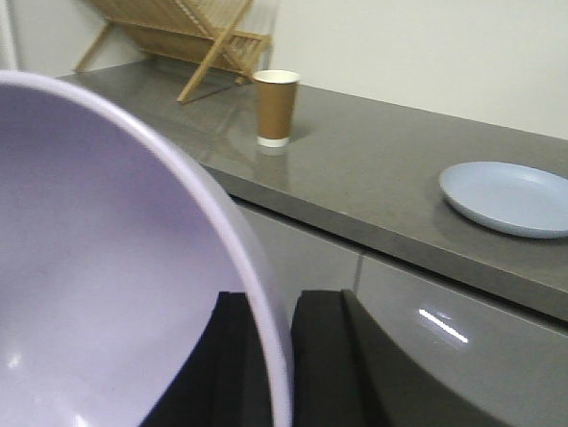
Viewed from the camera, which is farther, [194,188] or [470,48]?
[470,48]

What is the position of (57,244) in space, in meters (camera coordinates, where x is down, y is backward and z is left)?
(0.010, -0.150, 0.071)

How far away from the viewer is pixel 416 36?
3.780 ft

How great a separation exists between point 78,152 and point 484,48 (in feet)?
3.728

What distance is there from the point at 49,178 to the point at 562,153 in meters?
1.073

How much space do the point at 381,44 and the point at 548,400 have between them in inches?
34.93

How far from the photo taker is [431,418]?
0.067 m

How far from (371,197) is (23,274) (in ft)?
2.180

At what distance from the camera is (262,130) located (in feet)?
3.049

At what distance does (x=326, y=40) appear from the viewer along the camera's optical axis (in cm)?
129.3

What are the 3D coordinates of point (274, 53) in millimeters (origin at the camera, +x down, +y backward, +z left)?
(-477, -1405, 29)

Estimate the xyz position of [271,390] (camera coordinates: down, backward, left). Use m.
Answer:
(0.030, -0.082, 0.002)

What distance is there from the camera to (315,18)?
1.288 metres

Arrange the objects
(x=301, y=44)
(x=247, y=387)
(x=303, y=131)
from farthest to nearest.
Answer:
(x=301, y=44)
(x=303, y=131)
(x=247, y=387)

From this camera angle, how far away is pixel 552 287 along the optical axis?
59.2 centimetres

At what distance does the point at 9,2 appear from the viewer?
3.689ft

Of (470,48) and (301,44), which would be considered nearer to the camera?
(470,48)

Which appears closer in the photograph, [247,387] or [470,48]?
[247,387]

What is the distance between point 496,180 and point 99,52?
111.8cm

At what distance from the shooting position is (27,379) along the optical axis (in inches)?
6.17

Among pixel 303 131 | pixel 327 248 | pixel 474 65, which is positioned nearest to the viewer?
pixel 327 248

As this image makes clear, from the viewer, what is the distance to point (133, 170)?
12.8cm

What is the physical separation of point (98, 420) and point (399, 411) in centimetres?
12.0
